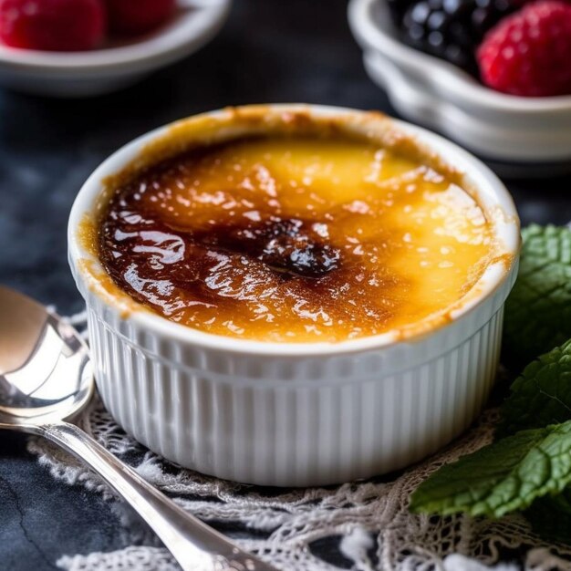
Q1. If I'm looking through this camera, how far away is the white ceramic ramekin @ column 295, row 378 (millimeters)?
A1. 301 mm.

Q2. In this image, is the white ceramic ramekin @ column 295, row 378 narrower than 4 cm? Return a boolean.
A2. False

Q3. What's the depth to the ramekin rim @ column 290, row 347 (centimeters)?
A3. 30.0 cm.

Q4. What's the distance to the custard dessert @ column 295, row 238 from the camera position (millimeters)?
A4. 339 mm.

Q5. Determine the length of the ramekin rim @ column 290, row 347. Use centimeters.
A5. 8.8 cm.

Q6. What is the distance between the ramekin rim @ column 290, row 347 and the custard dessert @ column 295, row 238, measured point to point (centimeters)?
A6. 4.5 cm.

